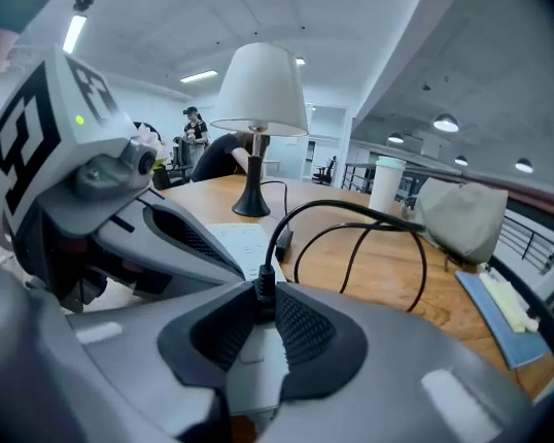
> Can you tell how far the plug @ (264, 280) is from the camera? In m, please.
0.110
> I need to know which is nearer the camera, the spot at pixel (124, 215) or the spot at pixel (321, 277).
spot at pixel (124, 215)
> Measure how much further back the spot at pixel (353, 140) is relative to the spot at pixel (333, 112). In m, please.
1.464
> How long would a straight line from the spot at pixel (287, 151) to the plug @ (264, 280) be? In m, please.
3.832
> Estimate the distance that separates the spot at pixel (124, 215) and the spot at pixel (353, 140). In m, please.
6.207
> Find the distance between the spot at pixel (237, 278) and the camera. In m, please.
0.106
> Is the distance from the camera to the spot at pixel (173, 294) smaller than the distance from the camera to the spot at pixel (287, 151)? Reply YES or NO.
YES.
